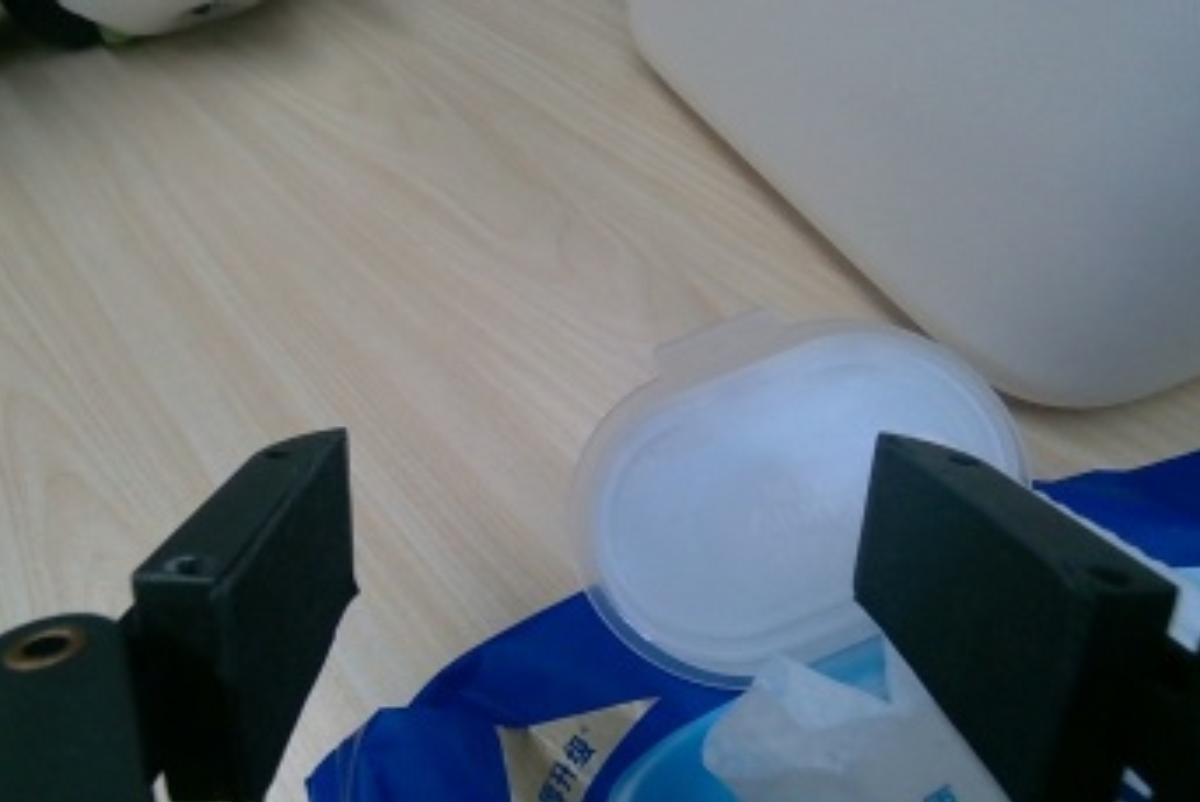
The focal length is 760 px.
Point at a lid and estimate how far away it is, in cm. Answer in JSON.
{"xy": [725, 464], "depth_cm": 15.3}
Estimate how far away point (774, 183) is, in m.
0.25
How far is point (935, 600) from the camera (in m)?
0.09
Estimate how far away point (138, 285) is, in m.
0.28
